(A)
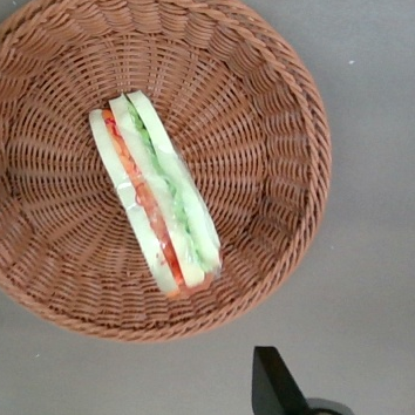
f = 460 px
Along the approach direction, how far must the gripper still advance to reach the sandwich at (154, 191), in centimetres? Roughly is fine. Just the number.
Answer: 16
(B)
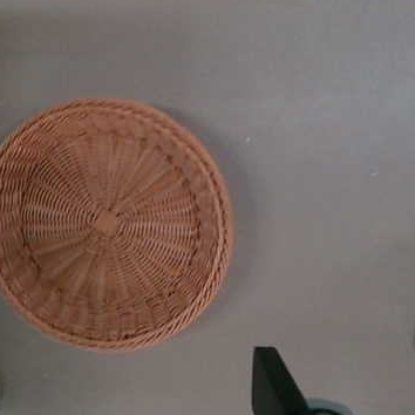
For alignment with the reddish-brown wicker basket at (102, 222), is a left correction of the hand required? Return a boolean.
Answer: true
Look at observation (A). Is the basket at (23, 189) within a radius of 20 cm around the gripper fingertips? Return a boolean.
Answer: false
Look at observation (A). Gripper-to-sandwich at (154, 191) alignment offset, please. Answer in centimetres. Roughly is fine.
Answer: 1 right, 4 up
